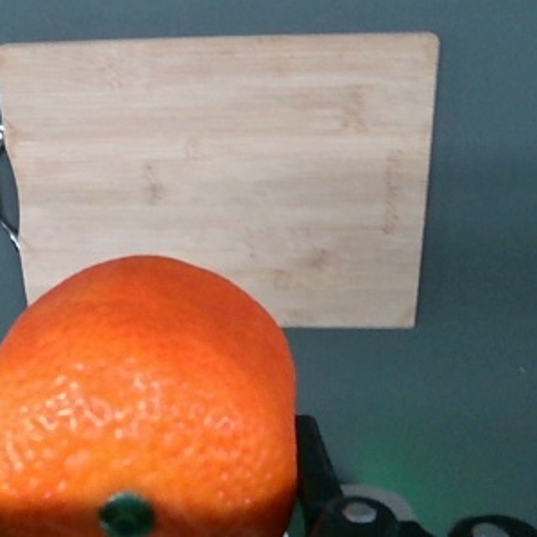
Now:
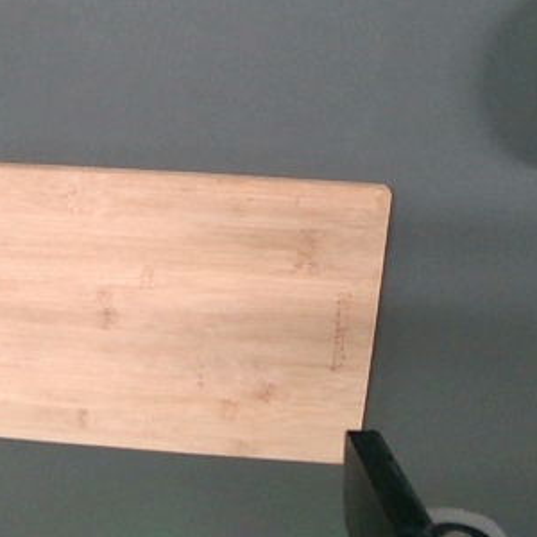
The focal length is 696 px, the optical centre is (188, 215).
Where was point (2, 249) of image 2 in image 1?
[45, 131]
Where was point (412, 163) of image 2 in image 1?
[460, 6]
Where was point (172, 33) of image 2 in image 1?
out of view
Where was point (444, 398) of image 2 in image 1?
[502, 254]
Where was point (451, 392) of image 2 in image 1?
[509, 248]
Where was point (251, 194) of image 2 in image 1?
[292, 51]
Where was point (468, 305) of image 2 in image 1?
[524, 154]
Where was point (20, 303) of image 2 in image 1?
[67, 185]
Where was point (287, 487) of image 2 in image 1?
[345, 356]
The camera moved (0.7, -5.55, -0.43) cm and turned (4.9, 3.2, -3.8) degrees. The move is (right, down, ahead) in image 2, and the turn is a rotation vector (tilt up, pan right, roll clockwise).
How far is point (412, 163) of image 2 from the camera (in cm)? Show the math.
In image 1: (460, 6)
Lens distortion: small
Corrected for the turn = (460, 6) rotated by (-4.9, -3.2, 3.8) degrees = (422, 89)
Shift in y = 89 - 163 = -74 px
Pixels from centre = 89 - 215 = -126 px
Depth = (focal length * move down - pixels from centre * move ahead) / shift = (696 * (-5.55) - (-126) * (-0.43)) / (-74) = (-3862.8 - 54.18) / (-74) = -3916.98 / (-74) = 52.9 cm
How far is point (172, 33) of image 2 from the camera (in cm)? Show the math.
In image 1: out of view, so can't triangulate
Depth ≈ 50.7 cm
